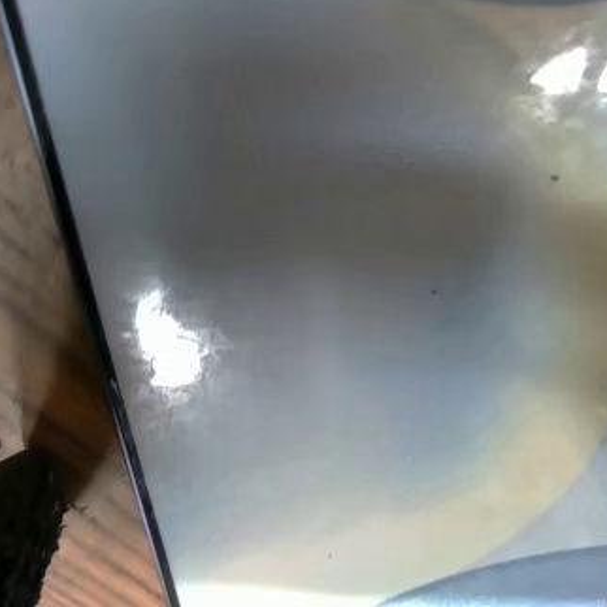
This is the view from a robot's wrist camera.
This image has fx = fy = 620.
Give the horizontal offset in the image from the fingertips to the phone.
right 0.006 m
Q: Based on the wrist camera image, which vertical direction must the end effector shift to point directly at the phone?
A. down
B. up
B
